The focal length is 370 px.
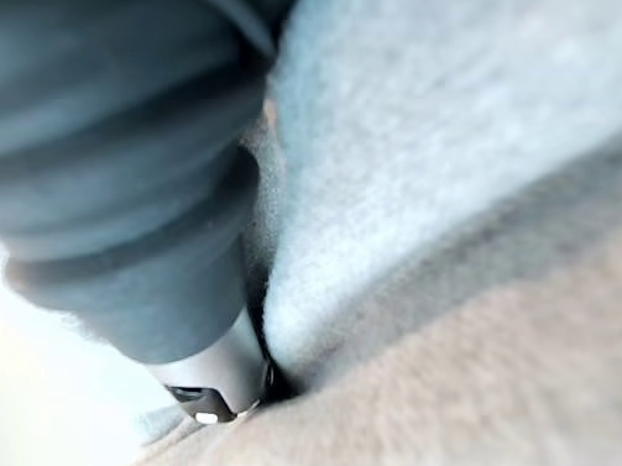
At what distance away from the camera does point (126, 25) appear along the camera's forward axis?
0.129ft

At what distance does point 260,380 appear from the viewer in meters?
0.09

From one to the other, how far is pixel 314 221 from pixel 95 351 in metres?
0.06

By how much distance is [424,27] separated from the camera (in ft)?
0.16

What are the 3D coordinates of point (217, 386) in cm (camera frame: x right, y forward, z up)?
(-2.1, 7.9, -3.4)

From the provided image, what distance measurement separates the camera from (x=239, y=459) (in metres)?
0.07

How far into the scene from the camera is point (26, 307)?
67 mm

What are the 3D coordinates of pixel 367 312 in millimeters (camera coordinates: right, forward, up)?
(10, 64, -14)

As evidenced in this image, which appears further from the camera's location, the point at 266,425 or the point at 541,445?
the point at 266,425

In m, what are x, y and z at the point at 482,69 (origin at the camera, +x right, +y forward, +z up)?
(0.020, 0.048, 0.019)

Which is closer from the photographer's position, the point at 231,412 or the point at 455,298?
the point at 455,298

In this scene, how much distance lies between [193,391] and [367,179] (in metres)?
0.06

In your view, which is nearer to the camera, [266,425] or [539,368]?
[539,368]

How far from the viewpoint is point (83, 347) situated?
8.1 cm

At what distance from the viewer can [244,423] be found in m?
0.08

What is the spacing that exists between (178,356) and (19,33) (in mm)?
55

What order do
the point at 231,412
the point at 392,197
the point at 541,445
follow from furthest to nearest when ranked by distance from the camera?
the point at 231,412 > the point at 392,197 > the point at 541,445

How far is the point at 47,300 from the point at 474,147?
0.06m

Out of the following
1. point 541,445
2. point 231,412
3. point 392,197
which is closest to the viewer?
point 541,445

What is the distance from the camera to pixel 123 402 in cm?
9.6

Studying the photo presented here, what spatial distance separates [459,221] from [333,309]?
2.6 centimetres

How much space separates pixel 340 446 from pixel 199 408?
1.83 inches

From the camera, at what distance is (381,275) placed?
0.06m
